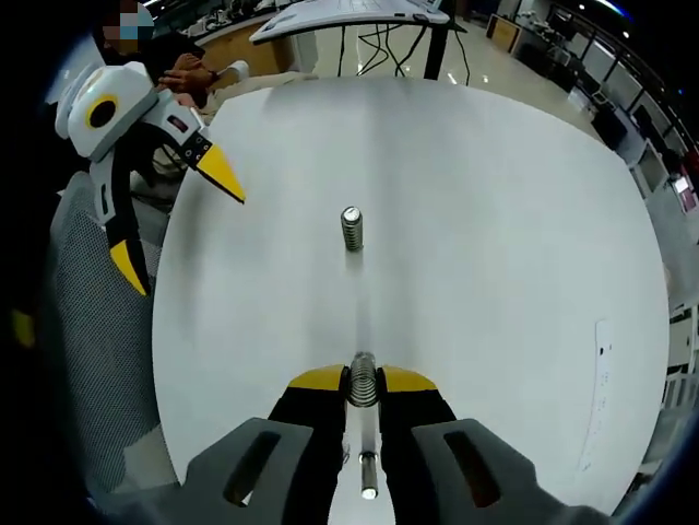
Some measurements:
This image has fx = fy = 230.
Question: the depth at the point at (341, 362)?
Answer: About 18 centimeters from the camera.

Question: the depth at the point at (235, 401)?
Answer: About 17 centimeters from the camera.

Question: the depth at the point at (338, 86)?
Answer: About 30 centimeters from the camera.

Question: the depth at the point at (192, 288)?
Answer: About 20 centimeters from the camera.

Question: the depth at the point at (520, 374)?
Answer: About 17 centimeters from the camera.

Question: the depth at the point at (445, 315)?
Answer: About 19 centimeters from the camera.

